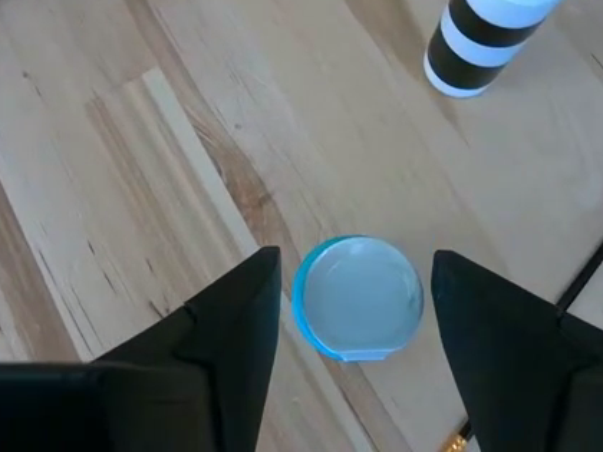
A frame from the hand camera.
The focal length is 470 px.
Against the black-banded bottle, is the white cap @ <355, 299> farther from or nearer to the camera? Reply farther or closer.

closer

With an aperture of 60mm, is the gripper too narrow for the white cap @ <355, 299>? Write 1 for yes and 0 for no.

0

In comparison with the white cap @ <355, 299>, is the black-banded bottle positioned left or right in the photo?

right

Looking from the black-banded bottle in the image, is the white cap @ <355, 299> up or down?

down

